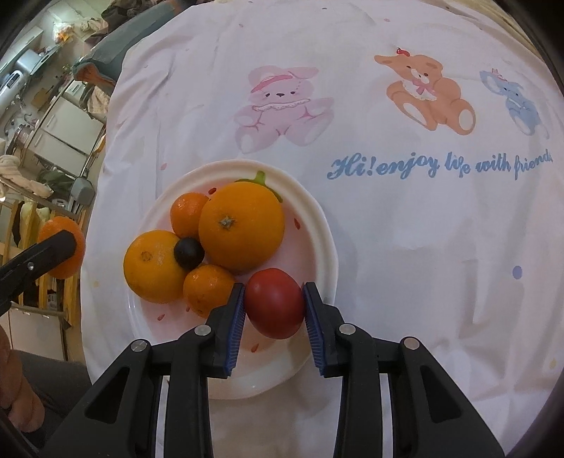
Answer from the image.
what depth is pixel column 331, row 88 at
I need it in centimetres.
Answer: 18.4 centimetres.
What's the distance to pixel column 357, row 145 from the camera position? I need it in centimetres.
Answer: 15.8 centimetres.
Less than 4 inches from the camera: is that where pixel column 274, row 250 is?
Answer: No.
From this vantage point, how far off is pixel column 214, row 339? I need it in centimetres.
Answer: 7.5 centimetres.
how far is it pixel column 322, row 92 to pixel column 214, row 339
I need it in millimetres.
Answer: 230 millimetres.
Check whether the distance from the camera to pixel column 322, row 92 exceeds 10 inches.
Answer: No.
